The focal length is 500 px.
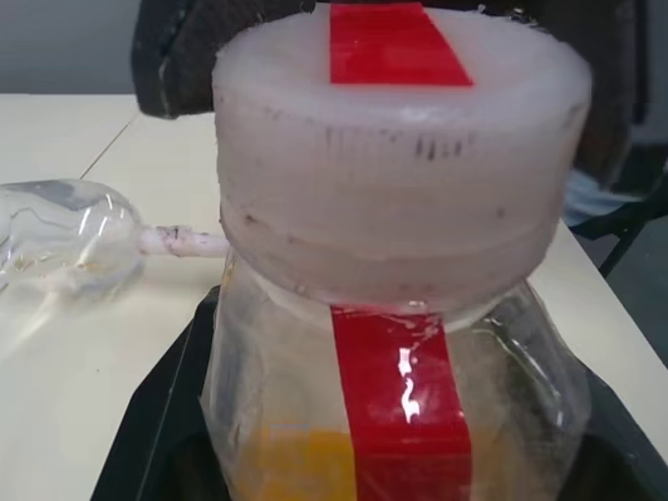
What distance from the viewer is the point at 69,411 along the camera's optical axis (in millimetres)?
223

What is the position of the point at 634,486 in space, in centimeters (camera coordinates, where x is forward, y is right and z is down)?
(6.0, 3.6, 2.8)

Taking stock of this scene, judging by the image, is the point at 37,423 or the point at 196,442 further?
the point at 37,423

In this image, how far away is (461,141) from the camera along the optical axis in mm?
57

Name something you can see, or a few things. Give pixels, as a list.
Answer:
- wine glass (54, 244)

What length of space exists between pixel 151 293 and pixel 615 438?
0.27 m

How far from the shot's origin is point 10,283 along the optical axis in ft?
0.89

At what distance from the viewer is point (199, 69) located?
0.197 feet

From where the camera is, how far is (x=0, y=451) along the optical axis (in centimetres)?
20.6

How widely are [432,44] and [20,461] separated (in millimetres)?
233

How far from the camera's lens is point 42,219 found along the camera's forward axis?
0.841 feet

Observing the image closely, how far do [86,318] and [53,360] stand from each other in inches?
1.21

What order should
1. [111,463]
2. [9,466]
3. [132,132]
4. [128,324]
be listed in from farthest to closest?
1. [132,132]
2. [128,324]
3. [9,466]
4. [111,463]

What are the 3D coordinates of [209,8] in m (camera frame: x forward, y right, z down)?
(0.058, -0.015, -0.029)

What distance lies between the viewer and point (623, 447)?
0.06m

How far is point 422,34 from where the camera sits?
0.06 metres

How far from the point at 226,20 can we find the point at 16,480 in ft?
0.72

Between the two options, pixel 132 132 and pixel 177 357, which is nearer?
pixel 177 357
